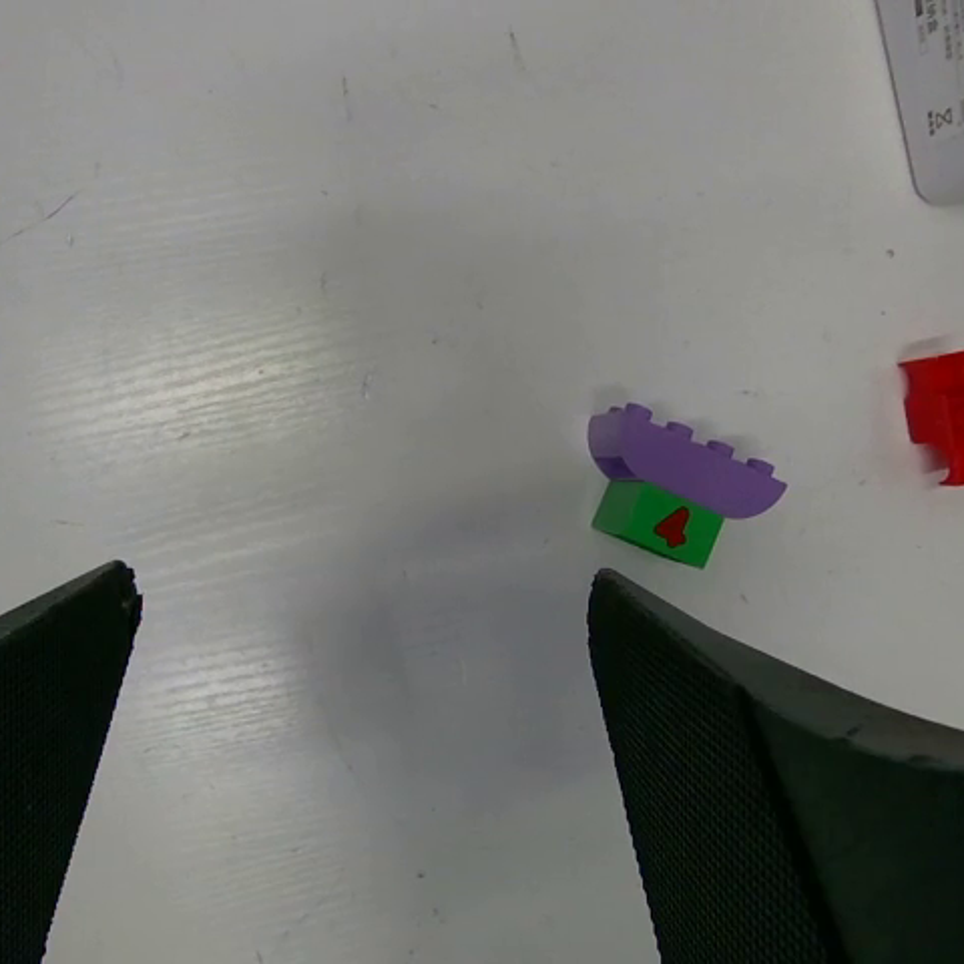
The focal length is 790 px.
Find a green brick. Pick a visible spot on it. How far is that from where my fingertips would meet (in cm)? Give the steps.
Where the fingertips would meet: pixel (357, 580), depth ≈ 14.9 cm
Green brick: pixel (635, 511), depth ≈ 26.2 cm
Ahead = object depth - fingertip depth = 26.2 - 14.9 = 11.3 cm
Right of the fingertips ≈ 8.8 cm
Down from the fingertips ≈ -1.0 cm
Total distance = √(ahead² + right² + down²) = √(11.3² + 8.8² + (-1.0)²) = 14.4 cm
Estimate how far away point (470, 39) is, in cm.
28.2
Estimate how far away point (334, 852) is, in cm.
29.1
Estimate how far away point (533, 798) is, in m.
0.295
